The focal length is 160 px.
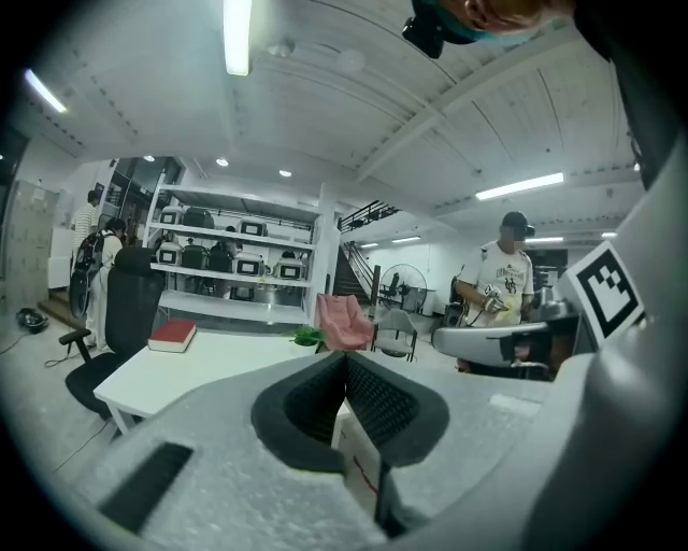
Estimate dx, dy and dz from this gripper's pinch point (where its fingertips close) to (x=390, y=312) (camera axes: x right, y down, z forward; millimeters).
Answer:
(619, 495, 2021)

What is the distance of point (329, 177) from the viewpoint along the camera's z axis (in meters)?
2.389

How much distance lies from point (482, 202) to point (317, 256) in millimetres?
3209

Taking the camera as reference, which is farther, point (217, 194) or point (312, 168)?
point (312, 168)

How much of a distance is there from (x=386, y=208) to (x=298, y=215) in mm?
4656

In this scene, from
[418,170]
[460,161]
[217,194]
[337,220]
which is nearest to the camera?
[217,194]

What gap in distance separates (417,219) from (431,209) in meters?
0.711

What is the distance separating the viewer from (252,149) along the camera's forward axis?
1900 mm

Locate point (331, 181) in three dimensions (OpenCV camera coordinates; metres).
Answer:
(-0.210, -1.467, 2.414)

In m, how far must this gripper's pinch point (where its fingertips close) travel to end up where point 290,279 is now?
1.905

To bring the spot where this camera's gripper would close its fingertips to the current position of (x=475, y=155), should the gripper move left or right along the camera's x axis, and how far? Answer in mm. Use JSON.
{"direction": "right", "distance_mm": 1742}

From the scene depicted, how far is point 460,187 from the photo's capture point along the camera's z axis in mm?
2366

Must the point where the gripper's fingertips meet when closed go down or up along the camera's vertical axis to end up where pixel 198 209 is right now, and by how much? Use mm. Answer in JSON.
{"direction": "up", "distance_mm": 756}

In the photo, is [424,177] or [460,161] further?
[424,177]

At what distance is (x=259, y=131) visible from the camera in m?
1.655

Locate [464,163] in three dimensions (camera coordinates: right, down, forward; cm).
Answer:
(172.0, -156.7, 174.8)

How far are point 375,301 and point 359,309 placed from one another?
2.852 m

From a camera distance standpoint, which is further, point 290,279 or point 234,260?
point 290,279

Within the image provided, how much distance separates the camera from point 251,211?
1.945m

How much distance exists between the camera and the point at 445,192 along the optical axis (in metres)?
2.648

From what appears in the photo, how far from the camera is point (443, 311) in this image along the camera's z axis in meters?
4.036

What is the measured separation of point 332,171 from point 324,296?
199.1 cm

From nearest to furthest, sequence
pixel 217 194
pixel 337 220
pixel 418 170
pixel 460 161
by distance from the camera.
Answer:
pixel 217 194, pixel 460 161, pixel 418 170, pixel 337 220

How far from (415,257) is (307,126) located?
4.736 metres

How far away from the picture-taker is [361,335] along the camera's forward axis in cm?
199.5

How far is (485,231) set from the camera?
3333 millimetres

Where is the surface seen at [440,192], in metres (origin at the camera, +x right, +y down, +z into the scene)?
(1.853, -1.560, 2.706)
